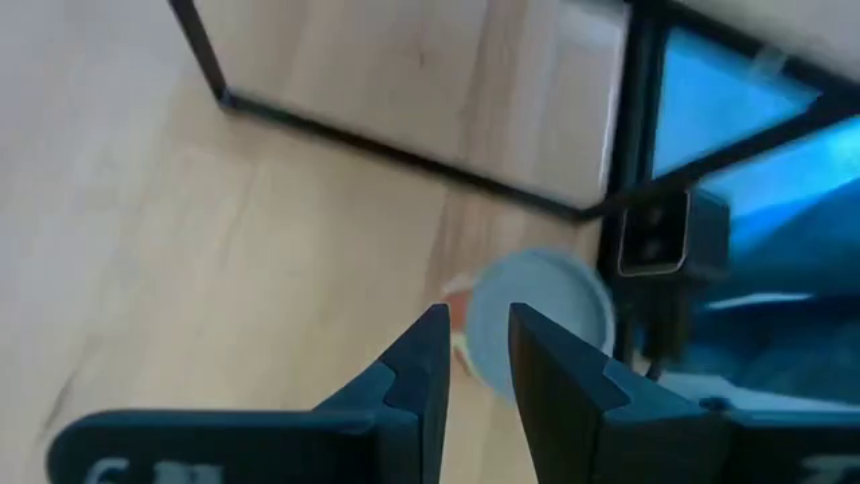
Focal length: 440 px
how far in front of the tool tip is the grey-topped can at [554, 299], along the approach
(1) 2.6 in (2) 1.3 in
(1)
Relative to my gripper, is the grey-topped can at [554, 299] on the left or the right?
(1) left (2) right
(2)
